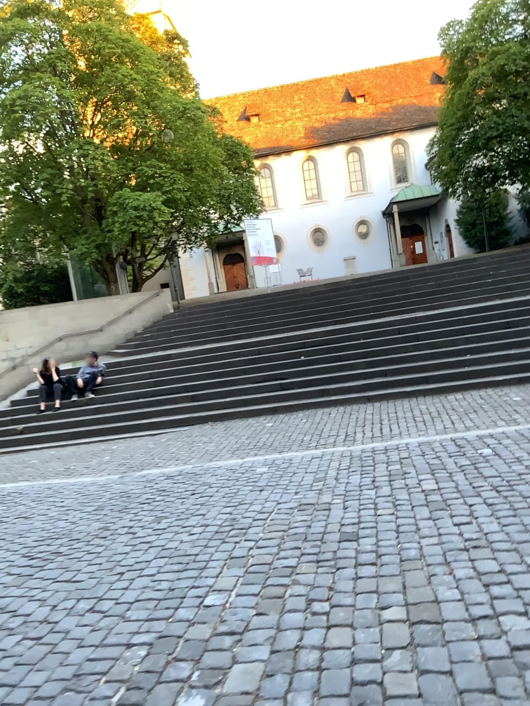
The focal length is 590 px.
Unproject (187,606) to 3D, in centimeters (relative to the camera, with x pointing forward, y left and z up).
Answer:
(312, 40, -138)

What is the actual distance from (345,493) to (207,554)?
54.5 inches

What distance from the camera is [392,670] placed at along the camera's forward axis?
228cm

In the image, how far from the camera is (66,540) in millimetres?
4688

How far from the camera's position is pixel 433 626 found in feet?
8.38

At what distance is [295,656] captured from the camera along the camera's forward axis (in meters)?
2.49

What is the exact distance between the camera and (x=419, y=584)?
296 cm

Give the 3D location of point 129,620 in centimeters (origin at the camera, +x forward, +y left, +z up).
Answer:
(307, 70, -143)

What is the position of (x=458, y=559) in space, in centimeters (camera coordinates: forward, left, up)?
(318, -105, -116)

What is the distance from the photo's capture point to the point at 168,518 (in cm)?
483

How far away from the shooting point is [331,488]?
5.00 meters

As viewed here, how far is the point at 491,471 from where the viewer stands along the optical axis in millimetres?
4746

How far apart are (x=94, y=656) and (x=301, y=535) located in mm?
1598

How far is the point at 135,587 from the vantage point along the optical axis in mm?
3492
